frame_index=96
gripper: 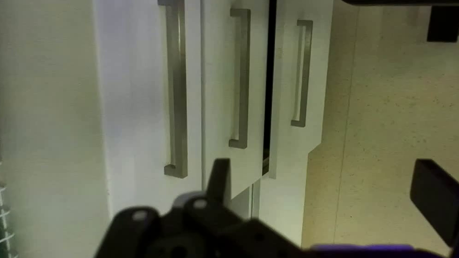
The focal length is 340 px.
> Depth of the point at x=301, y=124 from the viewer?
83.0 centimetres
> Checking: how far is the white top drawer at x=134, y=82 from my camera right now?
40.1 centimetres
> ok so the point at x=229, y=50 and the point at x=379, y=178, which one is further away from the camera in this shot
the point at x=379, y=178
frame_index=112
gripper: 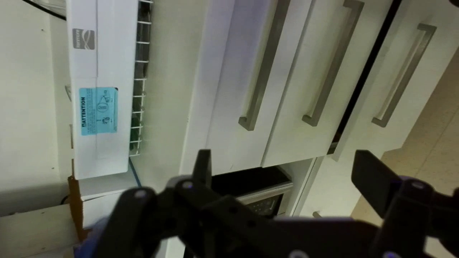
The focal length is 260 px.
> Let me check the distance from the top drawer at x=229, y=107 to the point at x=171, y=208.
33.0 centimetres
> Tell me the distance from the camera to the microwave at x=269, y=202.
71.8 centimetres
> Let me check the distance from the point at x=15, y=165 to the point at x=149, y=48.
71.2 centimetres
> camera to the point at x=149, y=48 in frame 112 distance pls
48.9 centimetres
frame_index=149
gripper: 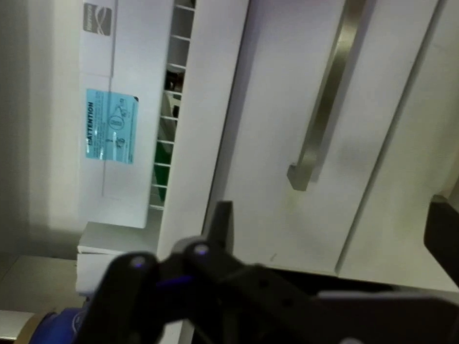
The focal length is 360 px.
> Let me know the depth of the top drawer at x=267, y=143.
32.7 centimetres
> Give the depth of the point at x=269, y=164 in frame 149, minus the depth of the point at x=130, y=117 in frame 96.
-6.4 centimetres
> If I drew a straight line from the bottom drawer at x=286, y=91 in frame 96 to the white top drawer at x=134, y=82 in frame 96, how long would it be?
45.1 centimetres
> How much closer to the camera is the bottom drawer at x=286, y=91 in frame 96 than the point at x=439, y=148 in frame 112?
12.7 centimetres
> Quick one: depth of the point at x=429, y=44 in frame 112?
68.6 centimetres
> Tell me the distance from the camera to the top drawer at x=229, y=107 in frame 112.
43.4 centimetres
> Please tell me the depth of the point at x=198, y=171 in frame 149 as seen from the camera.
31.3 centimetres
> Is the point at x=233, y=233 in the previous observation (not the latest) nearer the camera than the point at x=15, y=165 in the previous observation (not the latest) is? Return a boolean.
true
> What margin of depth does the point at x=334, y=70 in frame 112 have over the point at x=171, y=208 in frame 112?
39.1 centimetres
